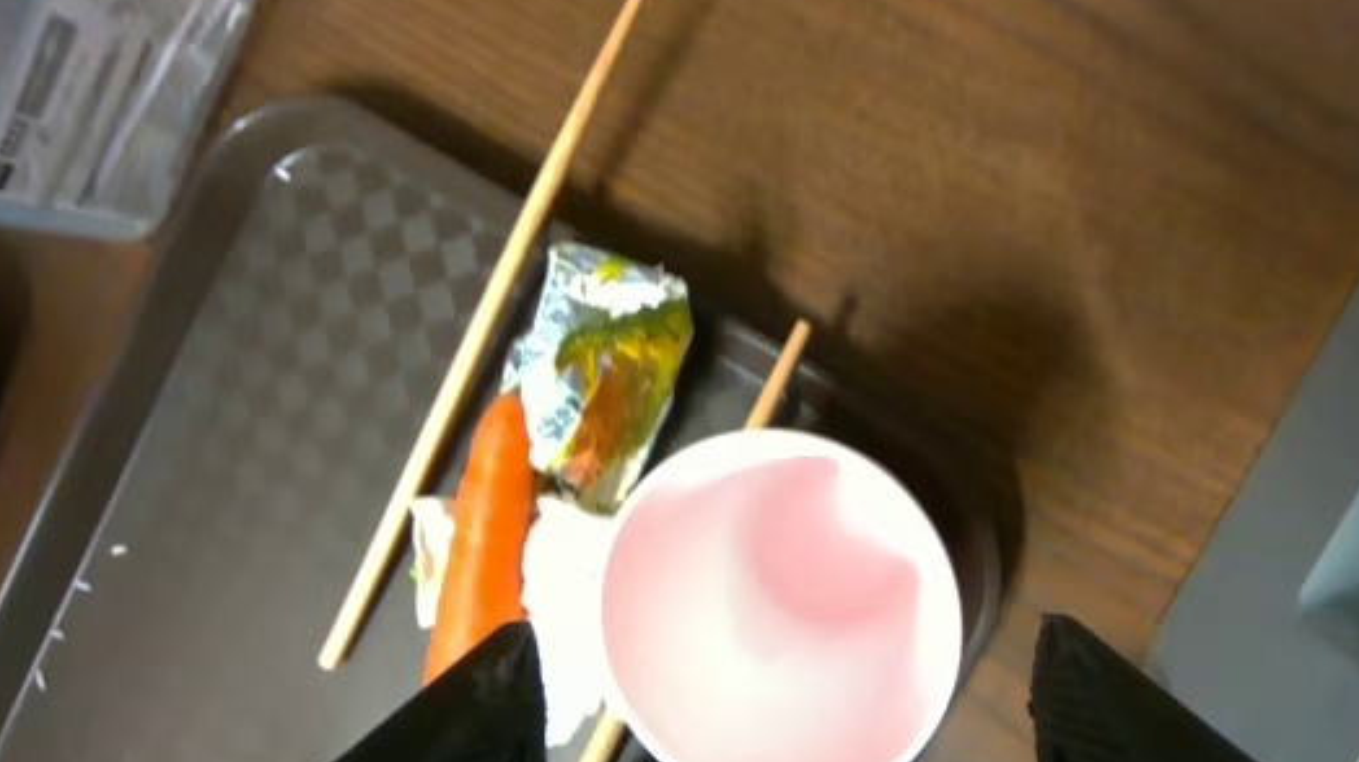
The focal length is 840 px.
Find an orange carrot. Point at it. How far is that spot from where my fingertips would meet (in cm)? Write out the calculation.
Where the fingertips would meet: pixel (794, 691), depth ≈ 9.5 cm
Orange carrot: pixel (478, 607), depth ≈ 24.9 cm
Ahead = object depth - fingertip depth = 24.9 - 9.5 = 15.4 cm
Right of the fingertips ≈ -9.4 cm
Down from the fingertips ≈ 3.2 cm
Straight-line distance = sqrt(ahead^2 + right^2 + down^2) = sqrt(15.4^2 + (-9.4)^2 + 3.2^2) = 18.3 cm
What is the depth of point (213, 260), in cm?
29.5
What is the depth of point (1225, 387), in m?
0.233
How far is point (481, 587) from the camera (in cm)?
24.9
